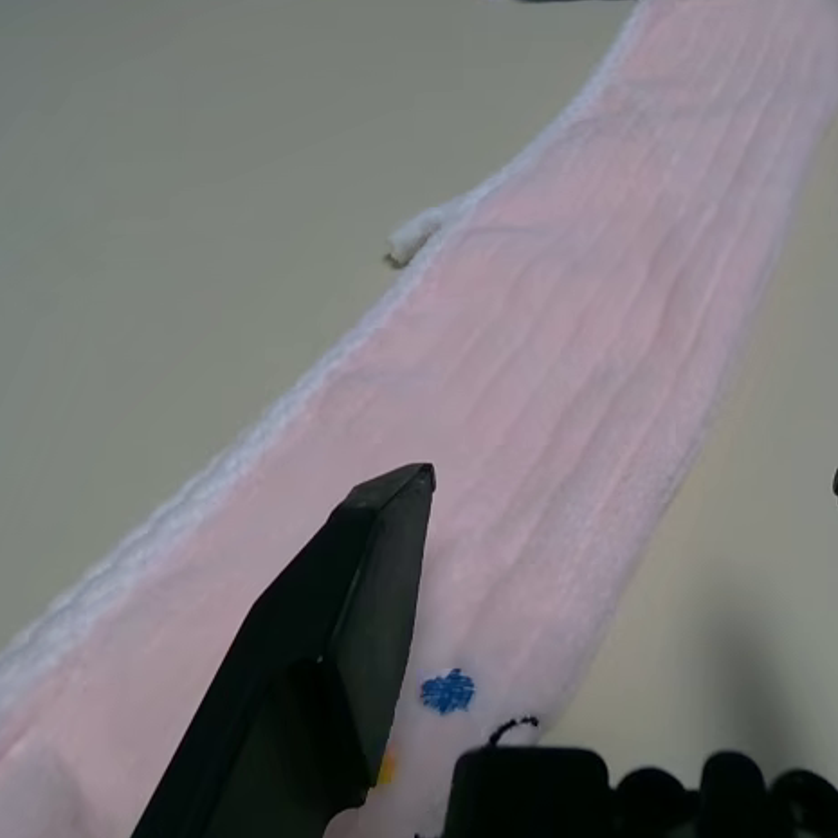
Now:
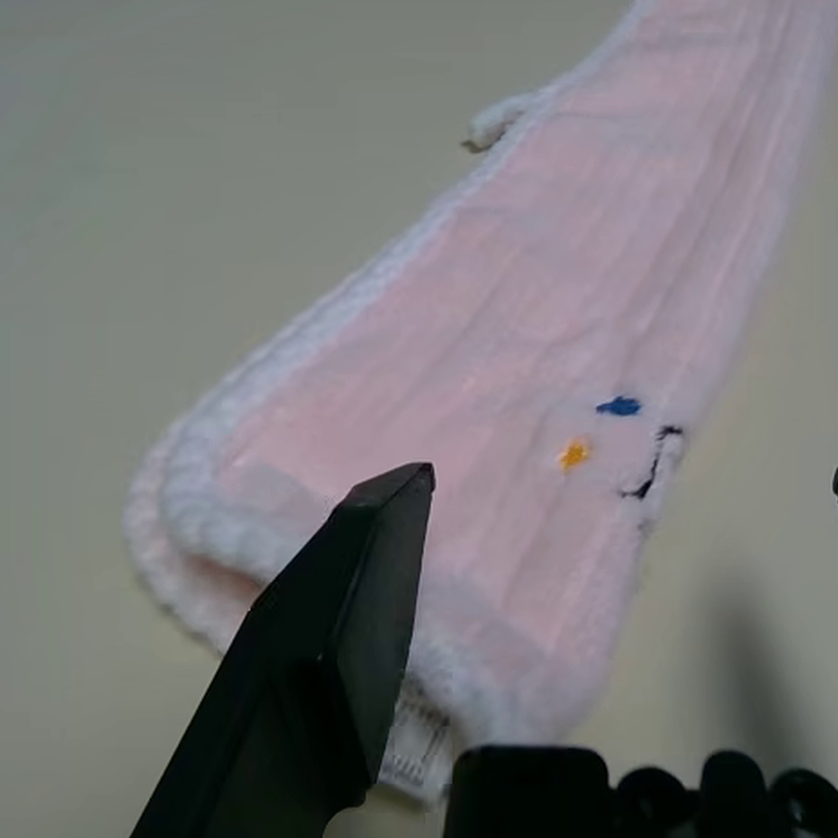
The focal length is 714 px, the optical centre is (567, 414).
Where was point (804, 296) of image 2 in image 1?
[805, 308]
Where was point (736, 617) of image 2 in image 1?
[736, 629]
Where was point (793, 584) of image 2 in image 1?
[793, 596]
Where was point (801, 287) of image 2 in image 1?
[801, 299]
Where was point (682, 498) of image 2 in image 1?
[684, 514]
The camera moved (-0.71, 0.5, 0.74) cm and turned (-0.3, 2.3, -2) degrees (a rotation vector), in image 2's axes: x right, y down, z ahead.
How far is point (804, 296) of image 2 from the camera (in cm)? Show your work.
In image 1: (805, 308)
Lens distortion: small
Without the rotation = (805, 308) rotated by (0.3, -2.3, 2) degrees = (777, 313)
Parallax in x = 777 - 804 = -27 px
Pixels from centre = 777 - 567 = 210 px
Depth = (focal length · move right - pixels from centre · move ahead) / parallax = (714 · (-0.71) - 210 · 0.74) / (-27) = (-506.94 - 155.4) / (-27) = -662.34 / (-27) = 24.5 cm
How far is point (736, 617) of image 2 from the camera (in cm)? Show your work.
In image 1: (736, 629)
Lens distortion: small
Without the rotation = (736, 629) rotated by (0.3, -2.3, 2) degrees = (698, 628)
Parallax in x = 698 - 736 = -38 px
Pixels from centre = 698 - 567 = 131 px
Depth = (focal length · move right - pixels from centre · move ahead) / parallax = (714 · (-0.71) - 131 · 0.74) / (-38) = (-506.94 - 96.94) / (-38) = -603.88 / (-38) = 15.9 cm
